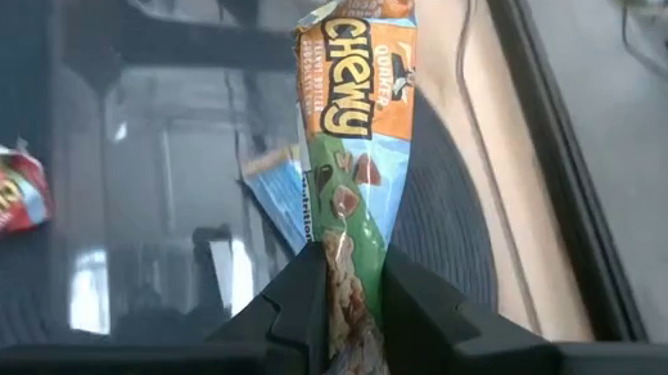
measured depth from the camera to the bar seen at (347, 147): 9.4 centimeters.
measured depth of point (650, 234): 187.9 centimeters.
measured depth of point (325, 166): 9.4 centimeters.
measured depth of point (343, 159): 9.3 centimeters.
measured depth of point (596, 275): 31.0 centimeters.
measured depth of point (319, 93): 9.6 centimeters.
